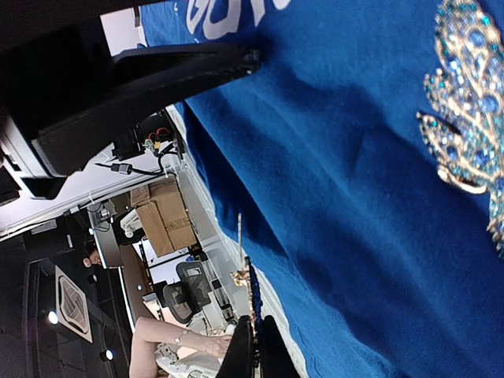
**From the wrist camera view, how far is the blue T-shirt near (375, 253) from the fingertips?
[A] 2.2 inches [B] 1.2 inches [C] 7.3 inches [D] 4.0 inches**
A

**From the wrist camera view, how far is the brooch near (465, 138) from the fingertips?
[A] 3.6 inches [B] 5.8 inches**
A

